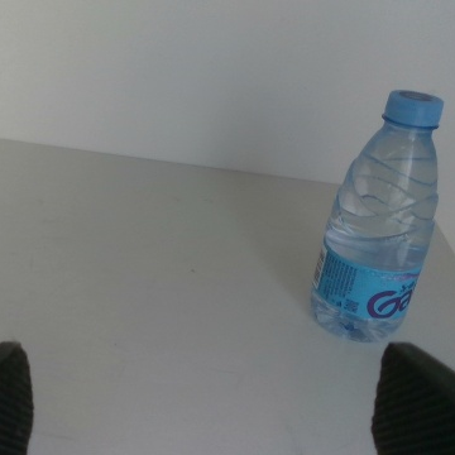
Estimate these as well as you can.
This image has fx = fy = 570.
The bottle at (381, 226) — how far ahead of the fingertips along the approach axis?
About 9.0 in, forward only.
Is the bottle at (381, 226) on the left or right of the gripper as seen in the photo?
Right for the bottle at (381, 226).
